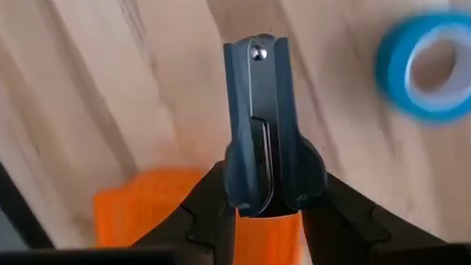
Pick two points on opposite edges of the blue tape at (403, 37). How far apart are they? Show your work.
Physical size ≈ 6.3 cm
Edges: (438, 12), (438, 122)
Apparent size = 122 - 12 = 110 px
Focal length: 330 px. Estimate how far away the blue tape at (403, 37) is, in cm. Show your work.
Depth = focal length × physical size / apparent size = 330 × 6.3 / 110 = 18.9 cm
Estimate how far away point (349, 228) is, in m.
0.066
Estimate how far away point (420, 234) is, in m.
0.062
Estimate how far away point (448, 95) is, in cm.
19.6
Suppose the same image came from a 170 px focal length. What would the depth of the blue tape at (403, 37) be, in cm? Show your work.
Depth = focal length × physical size / apparent size = 170 × 6.3 / 110 = 9.7 cm
